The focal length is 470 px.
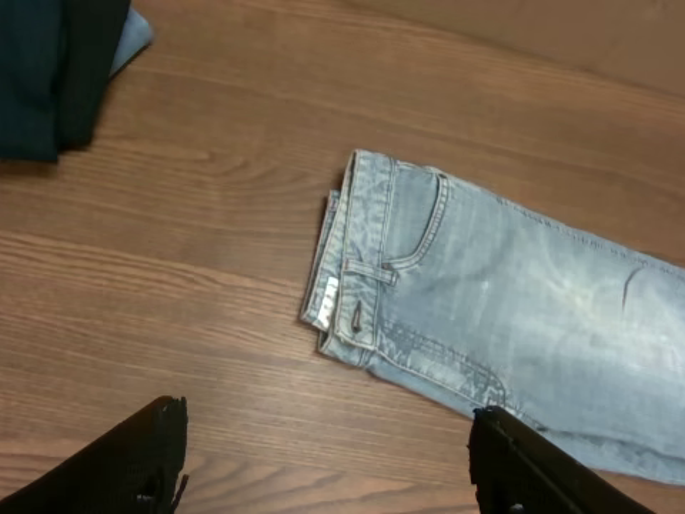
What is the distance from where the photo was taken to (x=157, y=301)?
0.41 metres

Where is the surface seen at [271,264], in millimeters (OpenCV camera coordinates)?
(-69, 8, 449)

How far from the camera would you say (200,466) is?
1.245 feet

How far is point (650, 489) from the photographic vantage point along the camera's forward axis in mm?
463

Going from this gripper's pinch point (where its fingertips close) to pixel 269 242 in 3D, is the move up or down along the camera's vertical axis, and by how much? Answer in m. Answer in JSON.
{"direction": "up", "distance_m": 0.049}

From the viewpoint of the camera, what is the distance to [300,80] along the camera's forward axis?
1.736ft

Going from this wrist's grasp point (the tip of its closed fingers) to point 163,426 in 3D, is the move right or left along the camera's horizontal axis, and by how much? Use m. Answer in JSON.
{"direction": "left", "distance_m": 0.030}

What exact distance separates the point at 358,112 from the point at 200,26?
0.20 m

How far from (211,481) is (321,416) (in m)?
0.10

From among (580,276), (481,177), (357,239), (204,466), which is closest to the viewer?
(204,466)

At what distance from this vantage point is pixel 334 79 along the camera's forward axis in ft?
1.77

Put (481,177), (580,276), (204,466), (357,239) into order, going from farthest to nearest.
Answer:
(481,177), (580,276), (357,239), (204,466)

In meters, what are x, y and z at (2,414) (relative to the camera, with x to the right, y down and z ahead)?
(-0.271, 0.125, 0.359)

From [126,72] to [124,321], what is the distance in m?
0.27

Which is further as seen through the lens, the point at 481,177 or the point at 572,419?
the point at 481,177

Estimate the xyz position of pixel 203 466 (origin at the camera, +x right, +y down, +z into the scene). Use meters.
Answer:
(-0.115, 0.173, 0.380)

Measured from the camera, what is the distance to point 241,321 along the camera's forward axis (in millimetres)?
425

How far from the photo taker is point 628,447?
0.47 metres

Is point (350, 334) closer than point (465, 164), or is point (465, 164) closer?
point (350, 334)

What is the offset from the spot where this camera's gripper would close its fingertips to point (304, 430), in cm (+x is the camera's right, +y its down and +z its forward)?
(-3.0, 11.9, 31.2)

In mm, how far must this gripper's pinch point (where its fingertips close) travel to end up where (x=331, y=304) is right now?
331

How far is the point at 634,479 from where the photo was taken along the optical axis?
1.522 ft

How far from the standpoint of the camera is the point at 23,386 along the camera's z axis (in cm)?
36.9

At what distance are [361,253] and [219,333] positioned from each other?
0.15m

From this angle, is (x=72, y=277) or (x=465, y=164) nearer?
(x=72, y=277)

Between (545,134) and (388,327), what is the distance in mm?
345

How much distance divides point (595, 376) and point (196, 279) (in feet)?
1.32
